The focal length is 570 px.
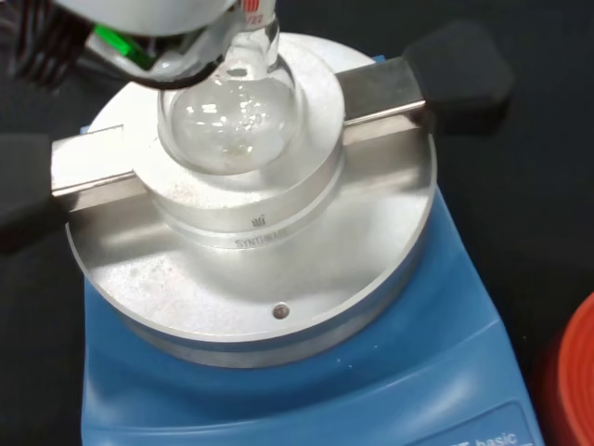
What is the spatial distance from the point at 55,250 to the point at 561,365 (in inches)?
10.13

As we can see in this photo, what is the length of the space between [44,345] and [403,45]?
0.278 m

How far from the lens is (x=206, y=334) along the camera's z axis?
187 mm

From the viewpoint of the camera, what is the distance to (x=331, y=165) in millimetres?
194

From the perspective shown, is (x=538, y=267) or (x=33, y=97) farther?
(x=33, y=97)

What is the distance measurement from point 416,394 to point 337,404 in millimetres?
28

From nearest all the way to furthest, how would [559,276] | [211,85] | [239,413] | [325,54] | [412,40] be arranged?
[211,85] < [239,413] < [325,54] < [559,276] < [412,40]

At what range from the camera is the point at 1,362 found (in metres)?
0.286

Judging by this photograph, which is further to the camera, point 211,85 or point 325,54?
point 325,54

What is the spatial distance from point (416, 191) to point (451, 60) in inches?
1.88

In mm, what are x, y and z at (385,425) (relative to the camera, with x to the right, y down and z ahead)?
(30, 70, 199)

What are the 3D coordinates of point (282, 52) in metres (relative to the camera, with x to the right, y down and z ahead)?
(-0.006, -0.063, 0.209)

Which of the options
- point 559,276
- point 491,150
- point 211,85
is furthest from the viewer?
point 491,150

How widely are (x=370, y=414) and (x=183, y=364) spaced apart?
7.3 centimetres

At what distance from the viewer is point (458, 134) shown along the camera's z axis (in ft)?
0.674

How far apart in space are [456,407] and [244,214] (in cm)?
10.1

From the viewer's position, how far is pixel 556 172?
0.315 meters

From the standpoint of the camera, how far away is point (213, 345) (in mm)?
188

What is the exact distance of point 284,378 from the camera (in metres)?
0.211

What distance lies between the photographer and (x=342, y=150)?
0.202 meters

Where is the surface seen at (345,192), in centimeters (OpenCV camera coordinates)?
(1.7, -1.1, 20.8)

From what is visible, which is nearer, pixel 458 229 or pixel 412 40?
pixel 458 229

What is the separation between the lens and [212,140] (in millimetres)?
187
